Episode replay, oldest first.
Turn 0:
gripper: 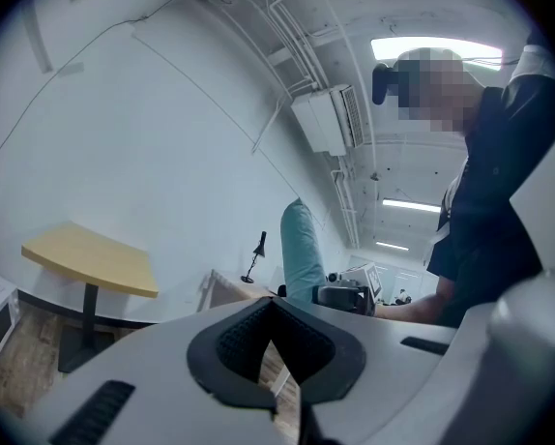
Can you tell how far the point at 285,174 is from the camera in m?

Approx. 2.05 metres

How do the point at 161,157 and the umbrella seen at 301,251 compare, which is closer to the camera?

The umbrella seen at 301,251

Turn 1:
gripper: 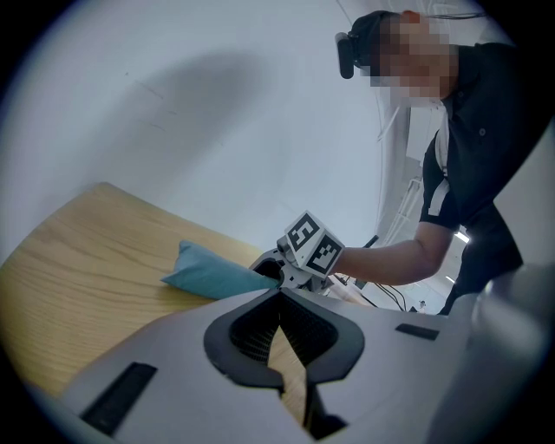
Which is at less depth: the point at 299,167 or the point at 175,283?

The point at 175,283

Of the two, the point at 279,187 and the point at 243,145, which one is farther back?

The point at 279,187

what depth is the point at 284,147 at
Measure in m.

Approx. 0.46 metres

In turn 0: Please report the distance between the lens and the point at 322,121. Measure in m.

Approx. 1.65 metres

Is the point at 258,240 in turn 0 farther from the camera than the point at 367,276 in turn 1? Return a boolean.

True

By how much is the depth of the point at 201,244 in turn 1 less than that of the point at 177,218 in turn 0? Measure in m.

0.72 metres

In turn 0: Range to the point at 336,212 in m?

Approx. 4.22 metres

